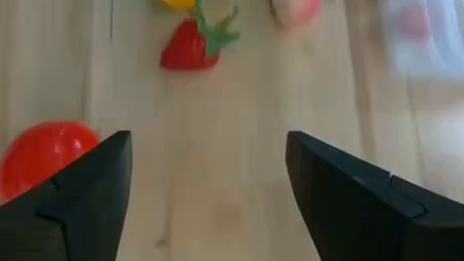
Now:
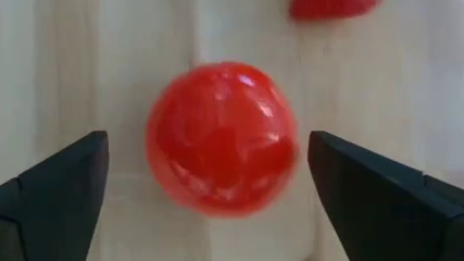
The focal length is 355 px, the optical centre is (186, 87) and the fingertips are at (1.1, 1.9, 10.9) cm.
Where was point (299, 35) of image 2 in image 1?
[166, 79]
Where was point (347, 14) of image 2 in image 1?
[197, 68]
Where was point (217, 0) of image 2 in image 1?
[107, 52]
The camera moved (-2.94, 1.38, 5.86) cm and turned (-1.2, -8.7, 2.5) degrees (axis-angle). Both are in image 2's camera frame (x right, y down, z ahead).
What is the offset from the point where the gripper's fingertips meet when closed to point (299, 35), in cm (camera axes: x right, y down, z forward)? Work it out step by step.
Same point in image 1: (166, 79)
Lens distortion: small
With the camera's turn undone = (166, 79) rotated by (1.2, 8.7, -2.5) degrees = (220, 71)
Parallax in x = 220 - 299 = -79 px
Pixels from centre = 220 - 186 = 34 px
Depth = (focal length * move right - pixels from centre * move ahead) / parallax = (355 * (-2.94) - 34 * 5.86) / (-79) = (-1043.7 - 199.24) / (-79) = -1242.94 / (-79) = 15.7 cm
Right of the camera = (x - centre x) * depth / focal length = (299 - 186) * 15.7 / 355 = 5.0 cm
Down from the camera = (y - centre y) * depth / focal length = (35 - 87) * 15.7 / 355 = -2.3 cm
From the fingertips = (right, down, depth) - fingertips = (5.0, -2.3, 15.7) - (1.1, 1.9, 10.9) = (3.9, -4.2, 4.8) cm
If I closed now, would that point be between the fingertips? no
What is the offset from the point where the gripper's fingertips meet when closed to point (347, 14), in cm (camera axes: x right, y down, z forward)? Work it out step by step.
Same point in image 1: (197, 68)
Lens distortion: small
With the camera's turn undone = (197, 68) rotated by (1.2, 8.7, -2.5) degrees = (251, 58)
Parallax in x = 251 - 347 = -96 px
Pixels from centre = 251 - 186 = 65 px
Depth = (focal length * move right - pixels from centre * move ahead) / parallax = (355 * (-2.94) - 65 * 5.86) / (-96) = (-1043.7 - 380.9) / (-96) = -1424.6 / (-96) = 14.8 cm
Right of the camera = (x - centre x) * depth / focal length = (347 - 186) * 14.8 / 355 = 6.7 cm
Down from the camera = (y - centre y) * depth / focal length = (14 - 87) * 14.8 / 355 = -3.0 cm
From the fingertips = (right, down, depth) - fingertips = (6.7, -3.0, 14.8) - (1.1, 1.9, 10.9) = (5.6, -4.9, 3.9) cm
If I closed now, would that point be between the fingertips? no
